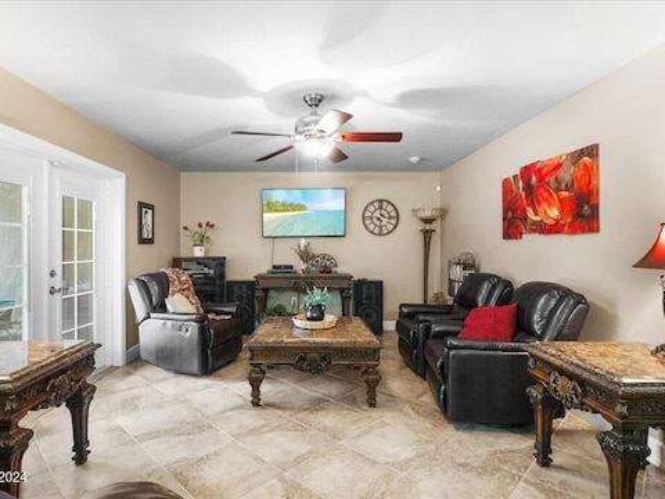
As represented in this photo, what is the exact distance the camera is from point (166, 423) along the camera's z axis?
2635 millimetres

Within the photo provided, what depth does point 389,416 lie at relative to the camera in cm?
285

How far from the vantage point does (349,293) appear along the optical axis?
17.2 ft

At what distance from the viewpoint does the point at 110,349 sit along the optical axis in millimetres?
3869

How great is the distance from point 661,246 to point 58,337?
4315 mm

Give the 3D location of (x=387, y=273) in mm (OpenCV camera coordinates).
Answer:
(835, 380, 5850)

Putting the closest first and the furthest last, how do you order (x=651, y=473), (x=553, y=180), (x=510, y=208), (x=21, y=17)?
(x=21, y=17), (x=651, y=473), (x=553, y=180), (x=510, y=208)

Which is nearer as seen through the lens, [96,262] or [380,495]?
[380,495]

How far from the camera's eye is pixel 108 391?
3.17m

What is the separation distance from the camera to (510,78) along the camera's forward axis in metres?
2.67

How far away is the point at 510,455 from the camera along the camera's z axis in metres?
2.37

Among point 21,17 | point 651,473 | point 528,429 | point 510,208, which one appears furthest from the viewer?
point 510,208

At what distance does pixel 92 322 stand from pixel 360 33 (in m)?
3.69

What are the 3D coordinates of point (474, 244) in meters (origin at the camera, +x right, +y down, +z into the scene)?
(1.77, -0.06, 4.77)

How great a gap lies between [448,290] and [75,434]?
4.54 m

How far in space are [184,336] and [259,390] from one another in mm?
1023

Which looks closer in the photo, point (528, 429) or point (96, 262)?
point (528, 429)

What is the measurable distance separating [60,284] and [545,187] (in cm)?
437

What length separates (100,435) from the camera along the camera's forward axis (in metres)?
2.42

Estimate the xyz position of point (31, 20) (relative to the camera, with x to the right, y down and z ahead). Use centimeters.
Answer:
(-157, -119, 182)

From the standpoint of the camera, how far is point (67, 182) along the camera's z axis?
10.7 ft

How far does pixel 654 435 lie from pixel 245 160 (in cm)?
463
